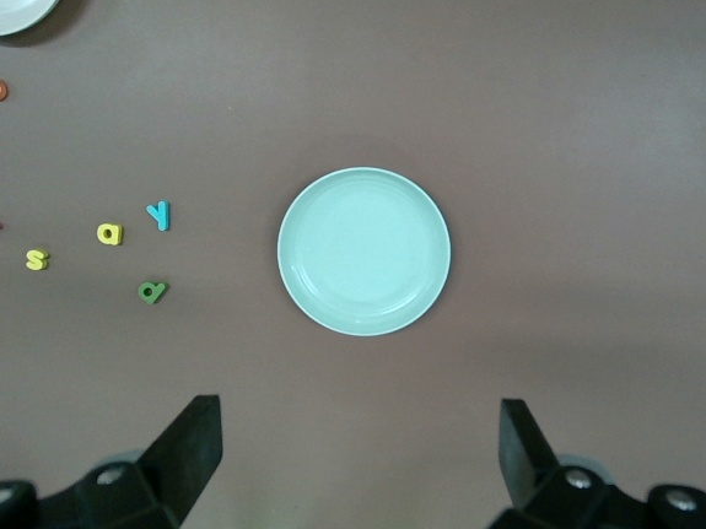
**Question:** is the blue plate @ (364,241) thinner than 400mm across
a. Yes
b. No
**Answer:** a.

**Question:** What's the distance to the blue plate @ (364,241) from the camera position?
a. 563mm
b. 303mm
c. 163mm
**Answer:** a.

